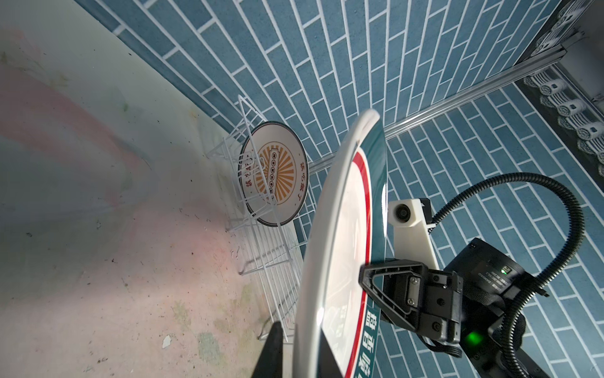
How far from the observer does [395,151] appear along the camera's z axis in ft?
2.462

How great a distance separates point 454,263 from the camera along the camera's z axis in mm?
265

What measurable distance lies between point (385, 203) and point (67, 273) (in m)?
0.278

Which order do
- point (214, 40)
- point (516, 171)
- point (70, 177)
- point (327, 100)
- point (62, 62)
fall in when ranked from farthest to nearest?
point (516, 171) → point (327, 100) → point (214, 40) → point (62, 62) → point (70, 177)

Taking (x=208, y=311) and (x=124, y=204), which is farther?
(x=208, y=311)

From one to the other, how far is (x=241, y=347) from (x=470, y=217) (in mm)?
713

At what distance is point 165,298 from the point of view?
0.247 meters

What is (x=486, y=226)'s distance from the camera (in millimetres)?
627

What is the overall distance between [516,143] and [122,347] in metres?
0.983

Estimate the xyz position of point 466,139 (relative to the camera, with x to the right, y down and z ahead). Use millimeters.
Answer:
(555, -190, 685)

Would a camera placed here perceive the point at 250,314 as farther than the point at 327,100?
No

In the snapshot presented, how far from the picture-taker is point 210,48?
0.379 meters

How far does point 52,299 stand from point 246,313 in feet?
0.835

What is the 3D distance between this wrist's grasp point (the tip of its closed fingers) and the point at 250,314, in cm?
32.1

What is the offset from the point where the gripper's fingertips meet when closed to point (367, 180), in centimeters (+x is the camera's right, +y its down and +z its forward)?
(5.5, -6.6, 6.7)

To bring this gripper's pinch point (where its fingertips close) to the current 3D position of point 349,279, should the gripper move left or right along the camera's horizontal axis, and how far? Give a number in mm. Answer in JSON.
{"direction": "right", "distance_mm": 43}

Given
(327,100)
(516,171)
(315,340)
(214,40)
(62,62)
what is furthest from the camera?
(516,171)

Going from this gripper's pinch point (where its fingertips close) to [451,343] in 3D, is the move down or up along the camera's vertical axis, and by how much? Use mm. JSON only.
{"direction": "down", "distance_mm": 66}

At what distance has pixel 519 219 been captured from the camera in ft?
1.979

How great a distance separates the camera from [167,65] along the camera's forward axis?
1.249 feet

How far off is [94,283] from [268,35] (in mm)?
423

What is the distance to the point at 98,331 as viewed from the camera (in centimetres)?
18.3

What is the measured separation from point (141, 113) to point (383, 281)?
373mm

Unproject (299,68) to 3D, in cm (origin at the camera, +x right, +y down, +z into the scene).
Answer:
(0.8, -27.2, 45.8)

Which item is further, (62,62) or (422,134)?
(422,134)

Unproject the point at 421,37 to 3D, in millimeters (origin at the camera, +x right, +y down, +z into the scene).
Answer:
(282, -345, 472)

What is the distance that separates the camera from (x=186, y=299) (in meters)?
0.271
